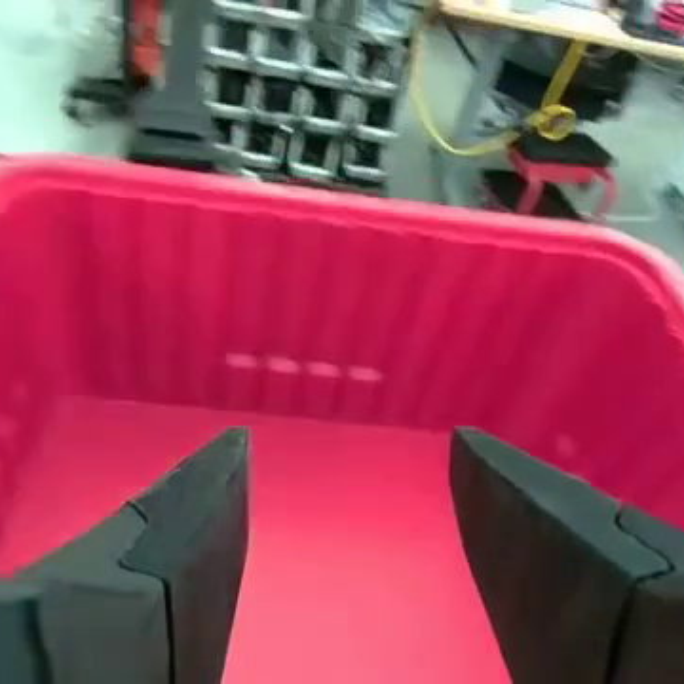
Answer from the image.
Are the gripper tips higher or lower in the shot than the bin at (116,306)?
Lower
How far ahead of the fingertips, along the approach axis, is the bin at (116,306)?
31.4 centimetres
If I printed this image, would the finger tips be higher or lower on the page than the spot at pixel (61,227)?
Lower
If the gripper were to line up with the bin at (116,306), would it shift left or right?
Left
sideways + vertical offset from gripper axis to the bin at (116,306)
Left 13.1 centimetres / down 6.9 centimetres
